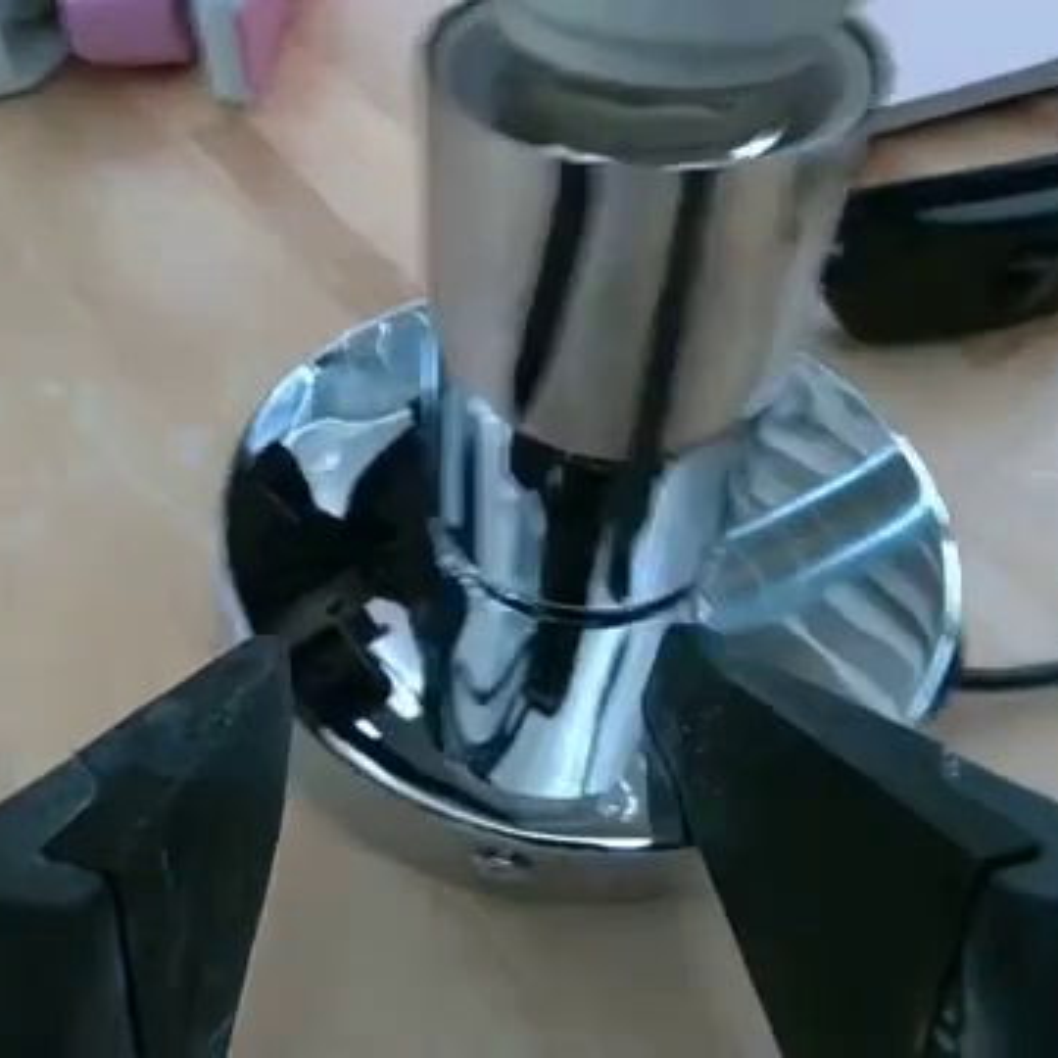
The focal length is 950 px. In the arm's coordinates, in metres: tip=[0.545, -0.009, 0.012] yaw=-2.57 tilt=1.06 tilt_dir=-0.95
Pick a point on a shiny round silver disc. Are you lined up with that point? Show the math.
Shiny round silver disc: at (333, 568)
Going straight down, the gripper lands at: (488, 717)
Gap right in the picture ≈ -0.018 m
Gap up in the picture ≈ 0.021 m
Picture right, in the arm's axes = (cos(yaw), sin(yaw)) = (cos(-2.57), sin(-2.57)) = (-0.841, -0.541)
Picture up, in the arm's axes = (-sin(yaw), cos(yaw)) = (0.541, -0.841)
Move = gap right × picture right + gap up × picture up = -0.018 × (-0.841, -0.541) + 0.021 × (0.541, -0.841) = (0.026, -0.008) m
New position = tip + move = (0.545, -0.009) + (0.026, -0.008) = (0.571, -0.017) m
Length of the move = √(0.026² + (-0.008)²) = 0.027 m
Lined up (within 0.02 m)? 0.027 ≥ 0.02, so no
